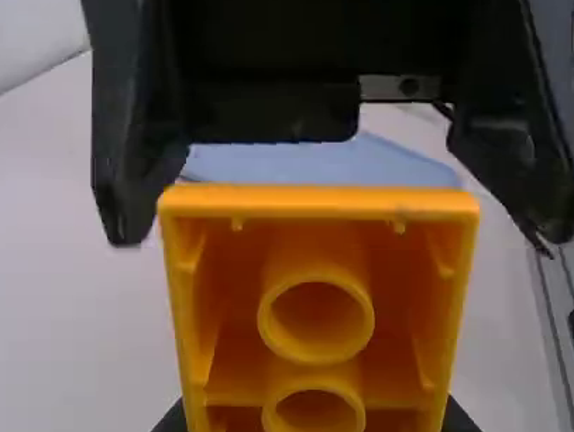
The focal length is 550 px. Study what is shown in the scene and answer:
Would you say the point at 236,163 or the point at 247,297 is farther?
the point at 236,163

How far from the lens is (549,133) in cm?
9.6

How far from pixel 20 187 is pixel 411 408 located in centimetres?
55.3

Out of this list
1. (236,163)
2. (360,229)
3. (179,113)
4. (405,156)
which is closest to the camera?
(360,229)

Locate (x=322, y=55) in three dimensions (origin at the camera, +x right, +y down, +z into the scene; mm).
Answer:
(10, -46, 156)

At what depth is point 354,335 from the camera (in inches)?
2.55

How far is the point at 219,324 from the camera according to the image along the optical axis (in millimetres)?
70

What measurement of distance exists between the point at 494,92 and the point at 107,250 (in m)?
0.44

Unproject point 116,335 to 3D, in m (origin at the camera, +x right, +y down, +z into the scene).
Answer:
(-0.134, 0.094, 0.440)

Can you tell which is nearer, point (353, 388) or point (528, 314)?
point (353, 388)

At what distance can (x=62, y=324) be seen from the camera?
0.43m

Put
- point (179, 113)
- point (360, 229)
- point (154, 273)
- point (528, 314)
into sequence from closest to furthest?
point (360, 229)
point (179, 113)
point (154, 273)
point (528, 314)

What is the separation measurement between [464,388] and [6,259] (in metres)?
0.42

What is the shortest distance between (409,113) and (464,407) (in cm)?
61.6

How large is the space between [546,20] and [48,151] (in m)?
0.58

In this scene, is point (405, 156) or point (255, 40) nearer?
point (255, 40)

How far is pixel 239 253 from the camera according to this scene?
2.48 inches

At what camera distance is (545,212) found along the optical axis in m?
0.10

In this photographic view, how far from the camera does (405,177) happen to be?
769 millimetres

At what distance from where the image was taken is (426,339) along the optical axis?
6.6cm

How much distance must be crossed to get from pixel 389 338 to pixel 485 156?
0.07 m

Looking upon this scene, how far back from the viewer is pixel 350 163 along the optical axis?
30.32 inches

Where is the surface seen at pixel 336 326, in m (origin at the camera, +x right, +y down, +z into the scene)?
(0.006, 0.013, 0.066)
